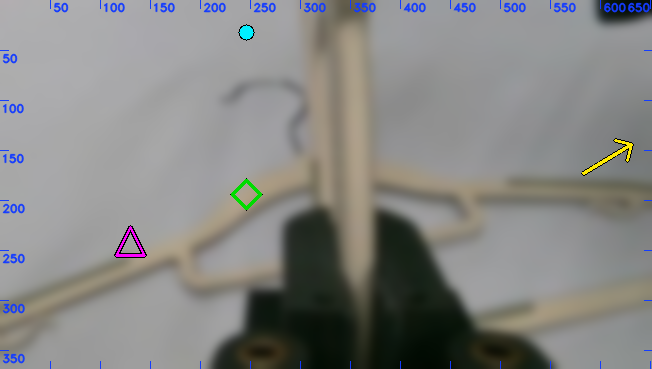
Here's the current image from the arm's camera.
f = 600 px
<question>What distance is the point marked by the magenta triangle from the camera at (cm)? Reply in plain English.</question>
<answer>Close to 29.2 cm.</answer>
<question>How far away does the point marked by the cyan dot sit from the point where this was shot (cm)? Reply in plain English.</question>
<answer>Estimated at 42.6 cm.</answer>
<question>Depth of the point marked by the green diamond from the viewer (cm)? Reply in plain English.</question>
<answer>Approximately 31.3 cm.</answer>
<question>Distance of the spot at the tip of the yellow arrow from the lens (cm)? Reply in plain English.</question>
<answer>36.6 cm, roughly.</answer>
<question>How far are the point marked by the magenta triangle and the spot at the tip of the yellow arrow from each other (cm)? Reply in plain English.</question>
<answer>About 29.1 cm.</answer>
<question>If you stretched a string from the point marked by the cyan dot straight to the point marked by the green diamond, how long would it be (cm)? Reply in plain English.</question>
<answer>~16.0 cm</answer>
